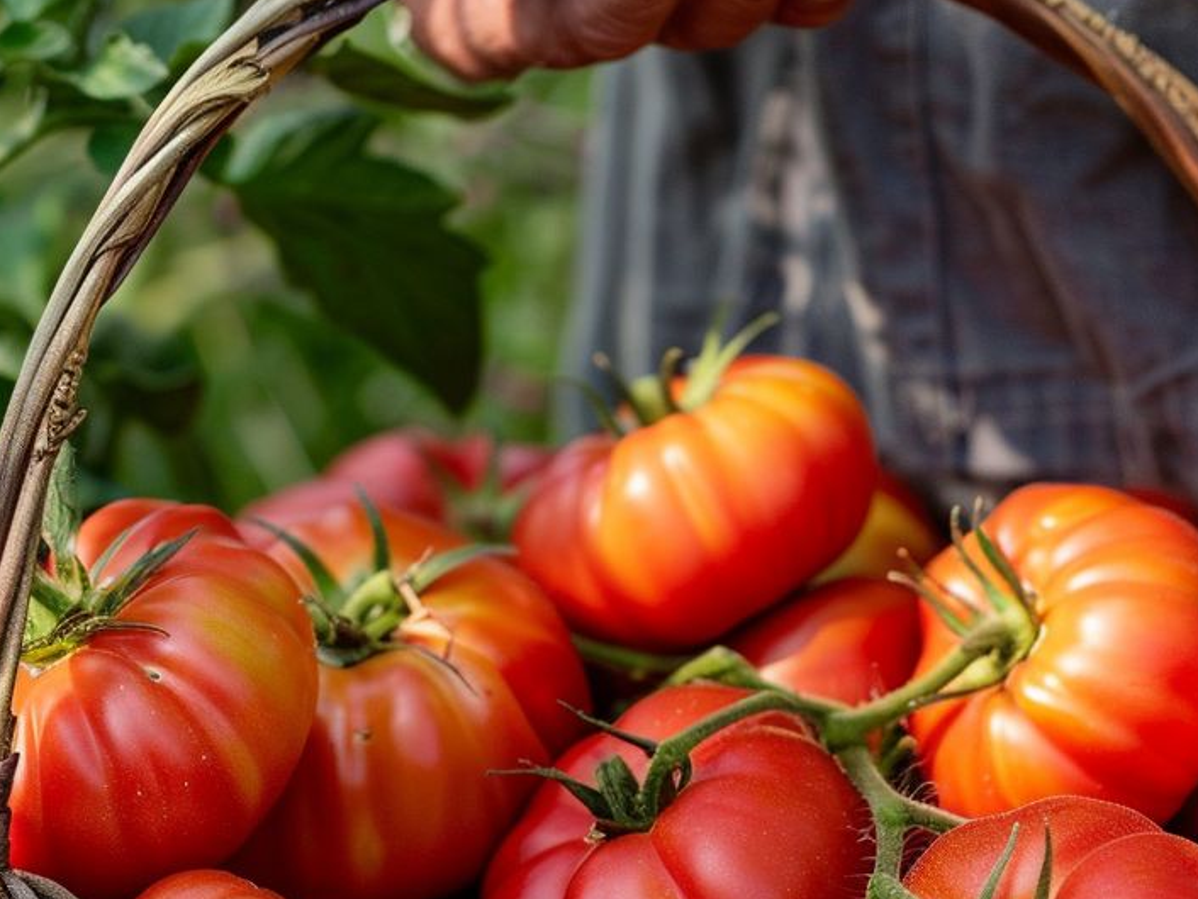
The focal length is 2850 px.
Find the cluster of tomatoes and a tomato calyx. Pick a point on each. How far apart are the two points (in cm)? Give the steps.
Cluster of tomatoes: at (762, 786), depth ~ 62.5 cm
Tomato calyx: at (374, 594), depth ~ 69.0 cm
Offset across the image ~ 10.0 cm
Depth offset = 69.0 - 62.5 = 6.5 cm
Distance = sqrt(offset across the image**2 + depth offset**2) = sqrt(10.0**2 + 6.5**2) = 11.9 cm
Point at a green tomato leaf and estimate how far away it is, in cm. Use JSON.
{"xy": [369, 245], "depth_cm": 80.6}
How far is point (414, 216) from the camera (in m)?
0.797
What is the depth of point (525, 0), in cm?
69.8
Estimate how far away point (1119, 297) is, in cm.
76.0
